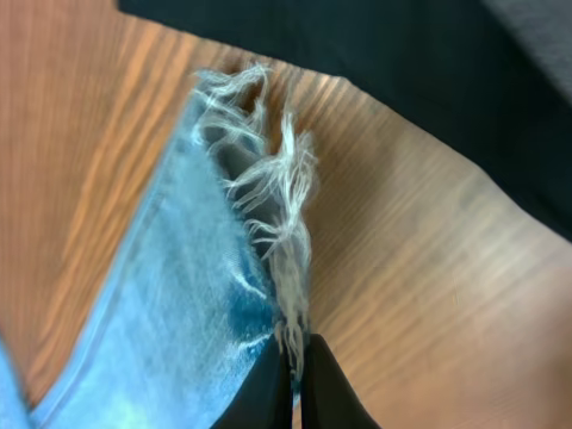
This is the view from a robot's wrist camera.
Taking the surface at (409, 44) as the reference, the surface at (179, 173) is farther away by 7.1 centimetres.
